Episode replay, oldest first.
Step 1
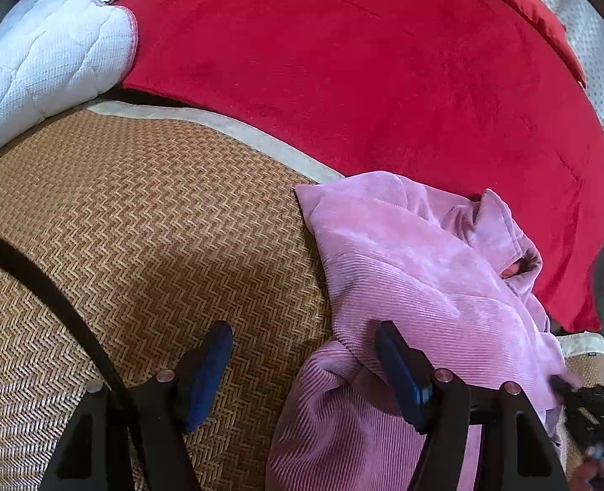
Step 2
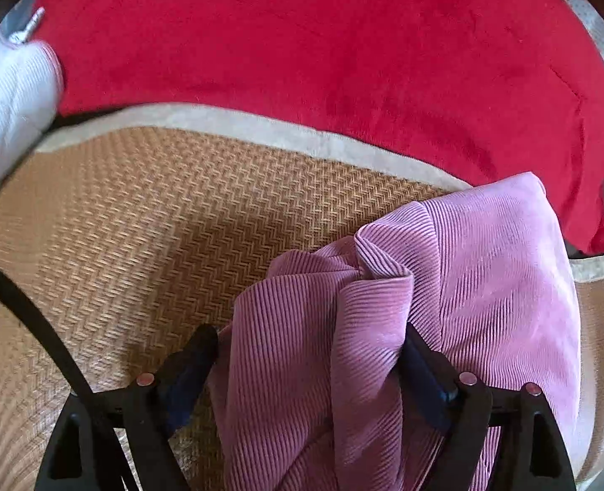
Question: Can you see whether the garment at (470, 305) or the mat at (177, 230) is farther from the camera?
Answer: the mat

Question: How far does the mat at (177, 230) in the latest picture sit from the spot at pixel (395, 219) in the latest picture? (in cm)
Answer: 13.2 centimeters

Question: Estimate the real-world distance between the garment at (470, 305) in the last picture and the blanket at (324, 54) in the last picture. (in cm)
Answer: 24.5 centimeters

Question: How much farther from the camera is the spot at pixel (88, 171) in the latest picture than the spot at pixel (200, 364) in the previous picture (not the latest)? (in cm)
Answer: 8.0 centimeters

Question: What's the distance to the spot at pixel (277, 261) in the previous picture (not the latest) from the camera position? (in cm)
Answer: 19.1 centimeters

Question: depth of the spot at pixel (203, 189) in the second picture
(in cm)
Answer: 17.5 centimeters

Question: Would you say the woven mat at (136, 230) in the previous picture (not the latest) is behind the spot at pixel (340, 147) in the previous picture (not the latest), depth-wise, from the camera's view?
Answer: no

